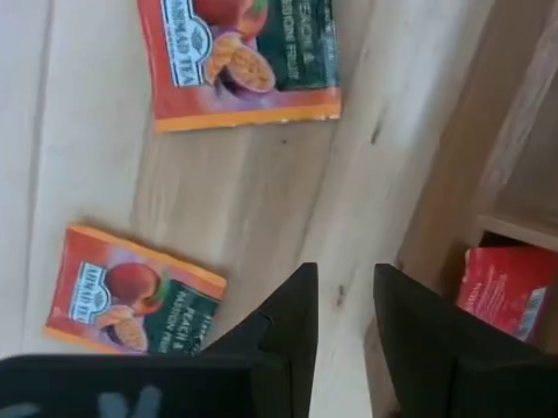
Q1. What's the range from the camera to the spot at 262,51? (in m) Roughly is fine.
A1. 0.15

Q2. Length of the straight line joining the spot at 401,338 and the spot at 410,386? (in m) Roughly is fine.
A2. 0.01

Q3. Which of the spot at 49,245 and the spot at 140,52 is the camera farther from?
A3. spot at 49,245

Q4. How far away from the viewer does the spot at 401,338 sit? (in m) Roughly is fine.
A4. 0.08

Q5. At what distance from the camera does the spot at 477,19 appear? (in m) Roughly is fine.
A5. 0.14

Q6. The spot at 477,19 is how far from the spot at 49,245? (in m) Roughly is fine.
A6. 0.21

